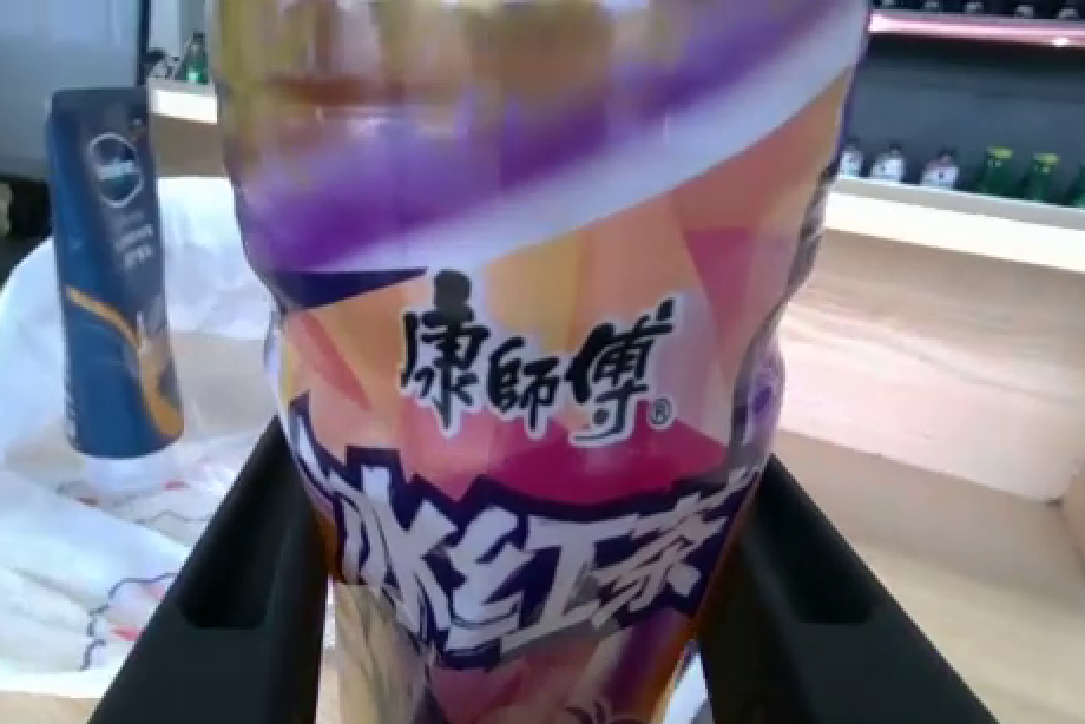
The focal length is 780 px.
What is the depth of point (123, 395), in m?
0.402
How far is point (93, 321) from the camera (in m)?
0.383
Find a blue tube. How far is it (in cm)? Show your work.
Pixel: (126, 423)
Edge pixels: (102, 90), (127, 457)
Size in pixels = sqrt((127 - 102)^2 + (457 - 90)^2) = 368 px
True size: about 18.1 cm
Distance = focal length * true size / size in pixels = 780 * 18.1 / 368 = 38.4 cm
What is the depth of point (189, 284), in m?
0.430
